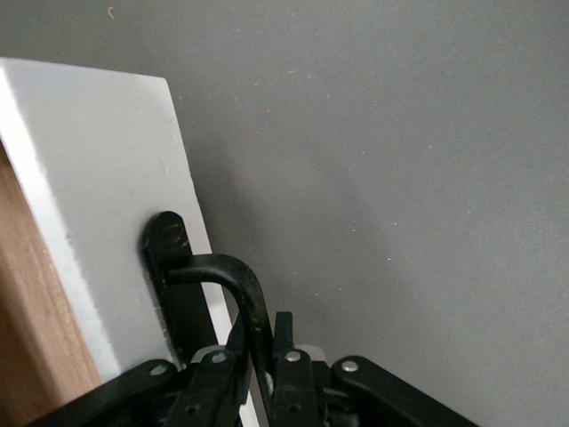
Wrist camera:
How far does the point at (x=209, y=77) lie from the point of view of this shot?
roughly 27.2cm
Report the depth difference of the point at (x=226, y=108) with respect to the point at (x=322, y=380).
roughly 16.5cm
At what distance from the camera does the point at (x=314, y=238) appear?
roughly 30.2cm
How far off is the point at (x=209, y=77) from the point at (x=232, y=167)?
roughly 7.3cm
